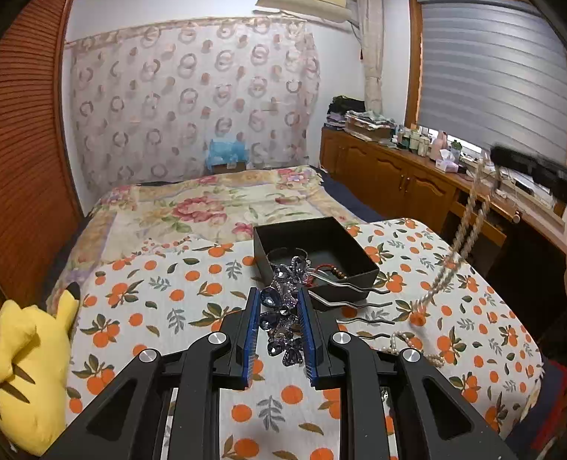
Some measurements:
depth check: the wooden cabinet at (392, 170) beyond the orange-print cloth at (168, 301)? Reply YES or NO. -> YES.
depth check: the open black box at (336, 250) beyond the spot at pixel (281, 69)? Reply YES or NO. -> NO.
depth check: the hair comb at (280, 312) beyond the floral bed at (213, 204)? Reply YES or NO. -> NO.
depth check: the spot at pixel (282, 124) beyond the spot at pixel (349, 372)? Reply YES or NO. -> YES.
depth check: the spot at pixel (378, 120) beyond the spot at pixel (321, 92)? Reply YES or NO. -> NO.
